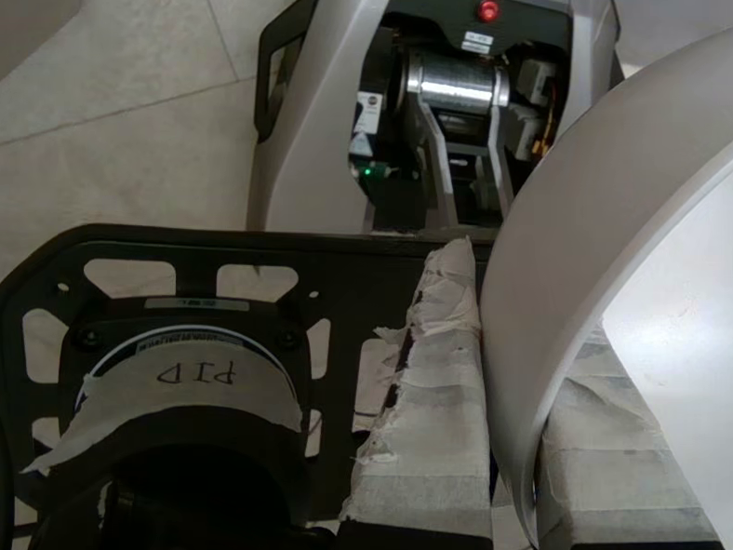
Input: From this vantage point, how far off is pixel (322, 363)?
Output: 0.301 meters
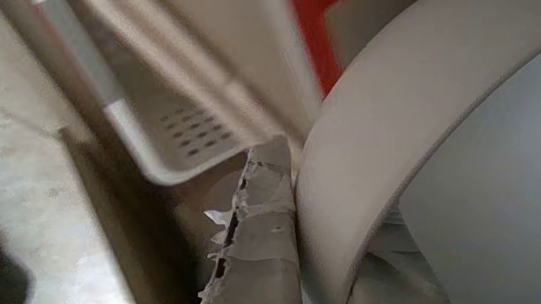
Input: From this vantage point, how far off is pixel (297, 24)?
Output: 0.162 meters
